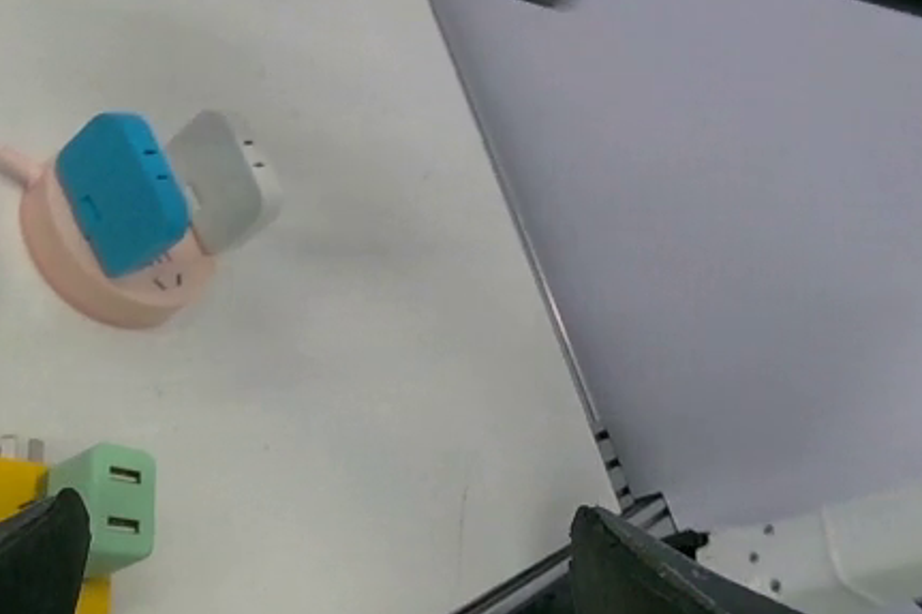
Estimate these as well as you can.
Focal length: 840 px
Along the tool's pointing axis, how far past the tip is the blue plug @ (114, 174)? Use inches. Roughly is fine. Spell it out. -> ten inches
The blue plug @ (114, 174), left of the hand or right of it? -> left
Which way must you shift to be aligned with the white adapter @ (223, 170): left or right? -> left
5 inches forward along the gripper axis — would that still leave it short of the white adapter @ (223, 170)? -> yes
